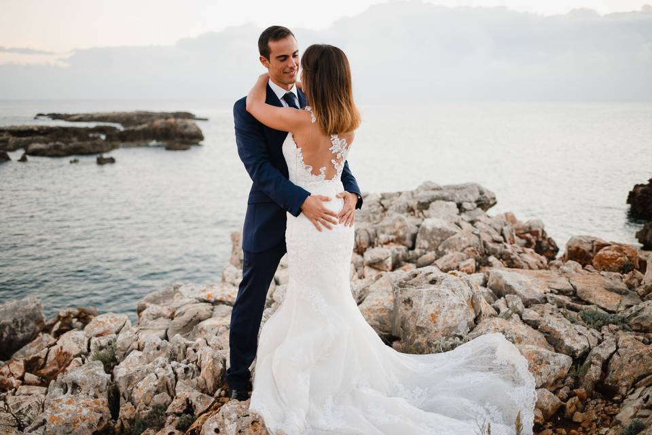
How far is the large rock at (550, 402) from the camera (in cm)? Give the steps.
Endpoints: (536, 389), (554, 414)
Physical size ≈ 24.0 cm
Apparent size = √((554 - 536)² + (414 - 389)²) = 31 px
Focal length ≈ 410 px
Distance = focal length × physical size / apparent size = 410 × 24.0 / 31 = 317.4 cm
